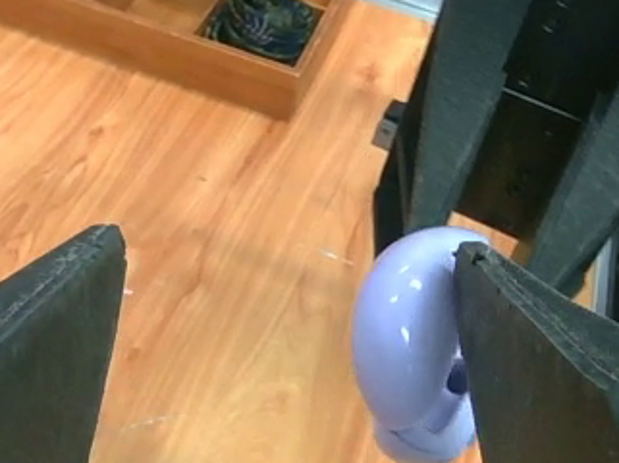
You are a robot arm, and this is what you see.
- Between the spot at [484, 24] and the spot at [353, 419], what's the distance?
[A] 54 millimetres
[B] 305 millimetres
[C] 172 millimetres
[D] 97 millimetres
- B
- Work out how far the spot at [353, 419] is from the camera's viewpoint.
[A] 445 millimetres
[B] 212 millimetres
[C] 932 millimetres
- A
- what is distance of the spot at [213, 313] to the camera
[A] 854 millimetres
[B] 471 millimetres
- B
- how far away is the spot at [371, 132] from the camera in this shot
[A] 591 millimetres
[B] 1258 millimetres
- A
